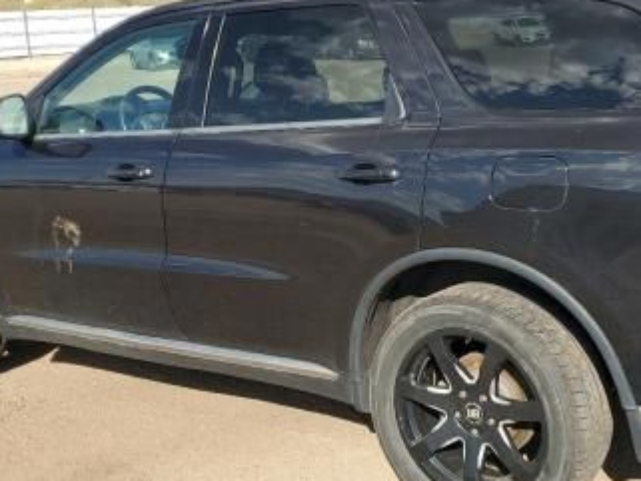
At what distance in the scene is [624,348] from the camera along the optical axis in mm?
2903

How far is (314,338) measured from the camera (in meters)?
3.66

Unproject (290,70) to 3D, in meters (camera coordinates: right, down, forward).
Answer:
(-0.10, -0.61, 3.73)

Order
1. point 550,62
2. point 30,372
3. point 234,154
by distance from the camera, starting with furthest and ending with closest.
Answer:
point 30,372, point 234,154, point 550,62

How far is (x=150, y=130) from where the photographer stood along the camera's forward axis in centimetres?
410

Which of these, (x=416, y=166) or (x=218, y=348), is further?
(x=218, y=348)

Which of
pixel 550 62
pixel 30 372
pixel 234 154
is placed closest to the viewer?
pixel 550 62

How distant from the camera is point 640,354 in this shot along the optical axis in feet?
9.44

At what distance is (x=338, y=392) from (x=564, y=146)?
1.27m

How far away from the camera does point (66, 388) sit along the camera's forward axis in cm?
490

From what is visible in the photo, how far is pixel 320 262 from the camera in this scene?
3.52 metres

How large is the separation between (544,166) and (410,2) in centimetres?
81

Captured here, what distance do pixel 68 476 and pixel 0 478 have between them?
250 mm

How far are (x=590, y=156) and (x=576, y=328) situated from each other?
0.55 metres

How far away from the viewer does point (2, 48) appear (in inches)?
1440

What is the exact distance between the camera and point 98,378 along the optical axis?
5.00 metres

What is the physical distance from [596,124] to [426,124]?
1.92 ft

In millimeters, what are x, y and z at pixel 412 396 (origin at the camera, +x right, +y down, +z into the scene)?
(304, 515, 3402)

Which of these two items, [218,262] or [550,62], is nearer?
[550,62]

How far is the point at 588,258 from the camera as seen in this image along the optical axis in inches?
114

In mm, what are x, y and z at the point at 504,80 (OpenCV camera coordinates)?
(571, -498, 3175)

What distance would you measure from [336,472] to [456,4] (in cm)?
173
